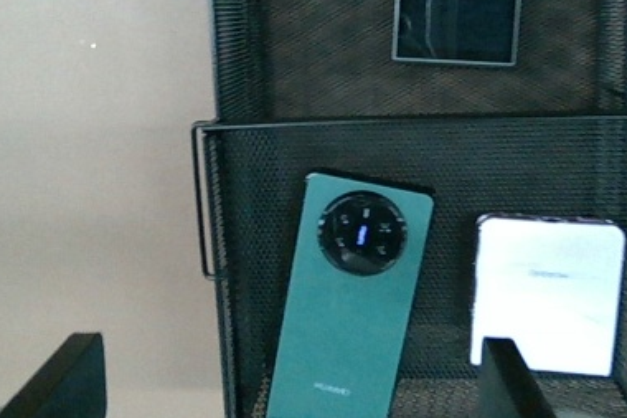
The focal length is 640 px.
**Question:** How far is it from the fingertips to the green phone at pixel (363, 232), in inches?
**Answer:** 7.2 inches

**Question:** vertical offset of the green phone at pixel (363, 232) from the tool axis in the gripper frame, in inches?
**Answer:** 0.9 inches down

